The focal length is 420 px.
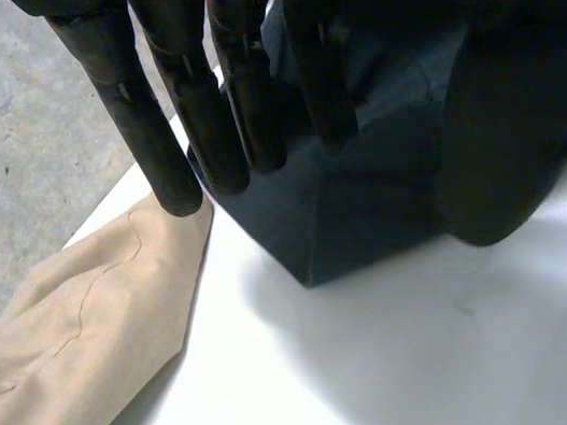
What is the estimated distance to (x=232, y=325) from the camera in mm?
178

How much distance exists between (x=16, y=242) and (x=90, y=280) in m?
0.362

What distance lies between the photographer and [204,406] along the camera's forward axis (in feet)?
0.515

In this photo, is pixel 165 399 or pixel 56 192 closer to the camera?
pixel 165 399

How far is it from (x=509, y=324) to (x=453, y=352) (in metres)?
0.018

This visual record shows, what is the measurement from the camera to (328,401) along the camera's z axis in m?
0.130

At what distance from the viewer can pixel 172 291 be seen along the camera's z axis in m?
0.198

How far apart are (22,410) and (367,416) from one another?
12.2 centimetres

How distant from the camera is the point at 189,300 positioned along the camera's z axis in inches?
8.04

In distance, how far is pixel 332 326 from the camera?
5.86 inches

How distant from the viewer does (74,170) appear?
1.739 feet

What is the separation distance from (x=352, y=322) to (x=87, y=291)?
0.136m

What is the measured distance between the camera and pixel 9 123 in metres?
0.490

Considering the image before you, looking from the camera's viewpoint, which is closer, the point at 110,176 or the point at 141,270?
the point at 141,270

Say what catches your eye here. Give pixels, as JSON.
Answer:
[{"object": "shorts", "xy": [337, 210]}]

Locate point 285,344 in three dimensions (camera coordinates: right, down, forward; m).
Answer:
(0.001, 0.049, 0.154)

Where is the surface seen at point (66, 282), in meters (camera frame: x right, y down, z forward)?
(-0.117, 0.038, 0.232)

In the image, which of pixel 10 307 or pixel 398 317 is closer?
pixel 398 317
